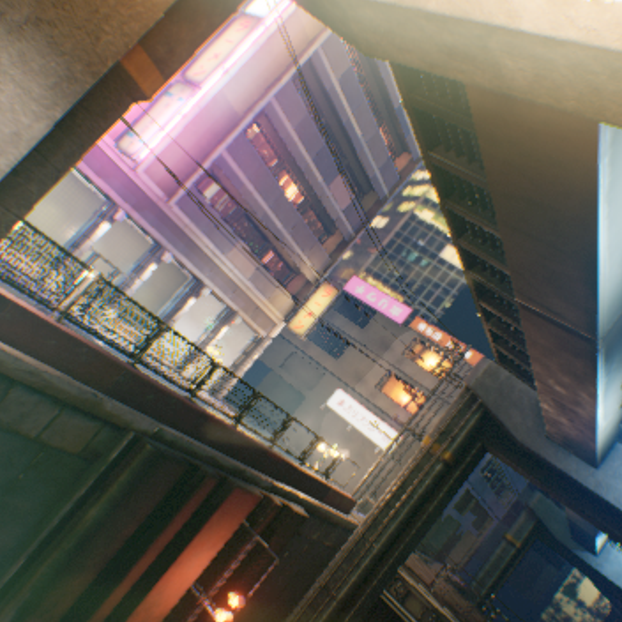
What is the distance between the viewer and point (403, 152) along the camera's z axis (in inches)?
1351

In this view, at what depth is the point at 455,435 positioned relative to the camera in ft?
74.9

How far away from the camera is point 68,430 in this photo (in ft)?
41.2

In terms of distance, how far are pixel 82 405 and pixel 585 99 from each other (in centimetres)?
1093

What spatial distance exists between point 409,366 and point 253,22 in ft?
78.3

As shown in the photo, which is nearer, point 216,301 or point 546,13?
point 546,13

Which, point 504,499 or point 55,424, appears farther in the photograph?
point 504,499

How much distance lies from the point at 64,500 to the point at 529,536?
40.6 metres

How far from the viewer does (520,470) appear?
22.6 metres

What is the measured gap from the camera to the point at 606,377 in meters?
13.8

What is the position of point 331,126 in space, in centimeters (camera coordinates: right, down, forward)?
(118, -938, 2970)

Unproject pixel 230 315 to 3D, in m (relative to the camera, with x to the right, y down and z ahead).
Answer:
(-4.01, 0.33, 29.64)

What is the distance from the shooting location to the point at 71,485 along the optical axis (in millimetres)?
13335

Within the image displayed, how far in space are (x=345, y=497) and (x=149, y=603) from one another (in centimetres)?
974

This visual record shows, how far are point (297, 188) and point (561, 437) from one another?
19.5 m

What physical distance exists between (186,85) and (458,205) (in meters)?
11.9

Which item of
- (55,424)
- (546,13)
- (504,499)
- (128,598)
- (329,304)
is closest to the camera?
(546,13)

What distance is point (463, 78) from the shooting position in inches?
263

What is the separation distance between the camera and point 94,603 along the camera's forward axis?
1470 cm

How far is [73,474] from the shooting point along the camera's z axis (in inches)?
521

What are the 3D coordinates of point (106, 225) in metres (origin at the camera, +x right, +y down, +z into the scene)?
(-7.79, -3.23, 22.96)

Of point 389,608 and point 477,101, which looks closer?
point 477,101

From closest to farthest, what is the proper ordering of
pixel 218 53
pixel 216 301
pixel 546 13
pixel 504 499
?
pixel 546 13, pixel 218 53, pixel 216 301, pixel 504 499
